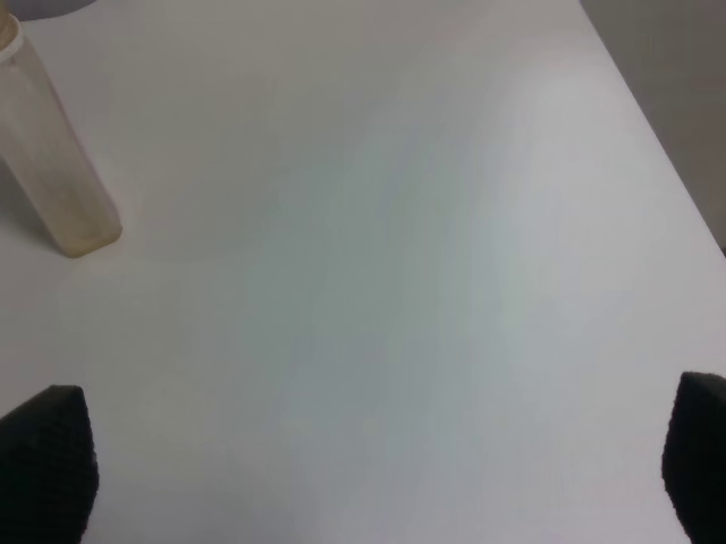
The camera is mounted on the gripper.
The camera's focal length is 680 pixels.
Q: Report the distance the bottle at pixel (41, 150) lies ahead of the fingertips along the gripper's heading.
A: 33.7 centimetres
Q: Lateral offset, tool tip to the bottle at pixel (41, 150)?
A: left 20.6 centimetres
